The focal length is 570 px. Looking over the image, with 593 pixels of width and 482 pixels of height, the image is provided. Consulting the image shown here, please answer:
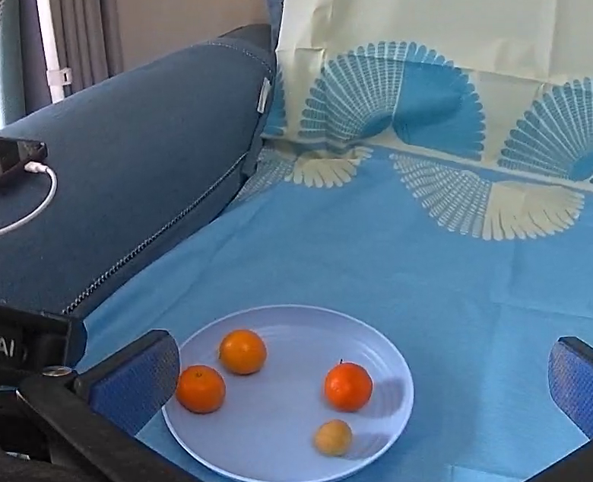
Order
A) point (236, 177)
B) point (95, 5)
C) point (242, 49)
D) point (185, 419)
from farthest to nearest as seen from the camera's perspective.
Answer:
1. point (95, 5)
2. point (242, 49)
3. point (236, 177)
4. point (185, 419)

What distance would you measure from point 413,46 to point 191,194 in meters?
0.351

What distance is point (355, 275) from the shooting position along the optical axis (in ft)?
1.927

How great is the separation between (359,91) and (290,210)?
201 millimetres

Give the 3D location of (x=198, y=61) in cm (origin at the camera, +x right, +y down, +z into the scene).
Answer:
(-14.0, -24.5, 75.6)

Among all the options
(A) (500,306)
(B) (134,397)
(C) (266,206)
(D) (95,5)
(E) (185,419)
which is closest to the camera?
(B) (134,397)

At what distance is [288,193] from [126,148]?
0.228 meters

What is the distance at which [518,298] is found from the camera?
1.771 ft

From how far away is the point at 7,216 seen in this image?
1.397ft

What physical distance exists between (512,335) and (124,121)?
1.486 ft

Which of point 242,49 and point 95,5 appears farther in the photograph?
point 95,5

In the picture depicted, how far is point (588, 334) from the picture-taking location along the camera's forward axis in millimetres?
484

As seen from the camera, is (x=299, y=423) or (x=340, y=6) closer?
(x=299, y=423)

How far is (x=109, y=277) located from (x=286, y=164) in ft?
1.089

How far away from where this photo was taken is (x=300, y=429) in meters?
0.415

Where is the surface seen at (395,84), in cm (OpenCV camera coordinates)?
(13.1, -21.0, 73.9)

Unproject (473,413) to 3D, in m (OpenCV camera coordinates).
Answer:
(0.137, 0.139, 0.424)

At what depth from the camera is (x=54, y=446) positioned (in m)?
0.077

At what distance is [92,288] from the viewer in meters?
0.520

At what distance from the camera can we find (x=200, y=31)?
105.9 cm

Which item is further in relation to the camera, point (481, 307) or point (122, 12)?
point (122, 12)

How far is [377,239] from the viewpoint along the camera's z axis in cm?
63.6

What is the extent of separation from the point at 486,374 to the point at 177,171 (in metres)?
0.390
